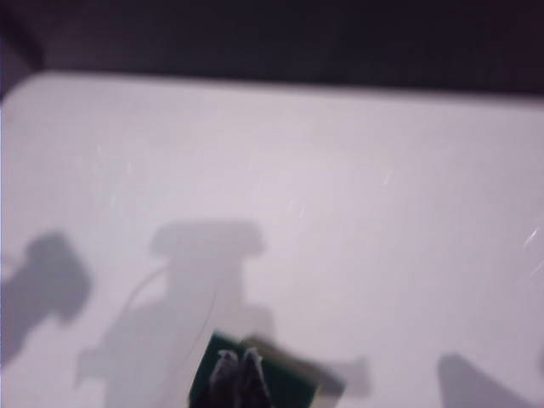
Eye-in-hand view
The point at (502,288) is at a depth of 236 mm.
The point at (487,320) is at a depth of 229 mm.
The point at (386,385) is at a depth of 223 mm.
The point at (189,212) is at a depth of 320 mm.
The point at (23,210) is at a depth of 366 mm.
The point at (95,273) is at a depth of 309 mm.
